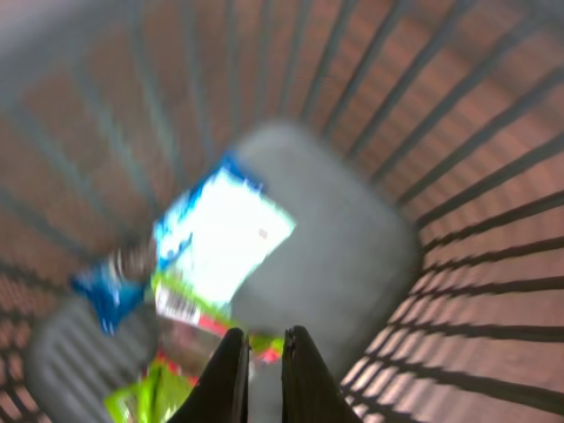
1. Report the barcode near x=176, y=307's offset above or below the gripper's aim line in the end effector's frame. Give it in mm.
Down 138 millimetres.
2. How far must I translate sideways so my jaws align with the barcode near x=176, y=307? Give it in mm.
Left 69 millimetres.
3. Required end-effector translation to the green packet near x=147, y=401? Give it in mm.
Left 88 millimetres; down 189 millimetres; forward 130 millimetres.
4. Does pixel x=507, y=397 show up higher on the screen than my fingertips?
No.
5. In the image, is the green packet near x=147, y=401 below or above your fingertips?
Below.
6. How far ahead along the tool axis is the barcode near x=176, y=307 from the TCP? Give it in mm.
Roughly 180 millimetres.
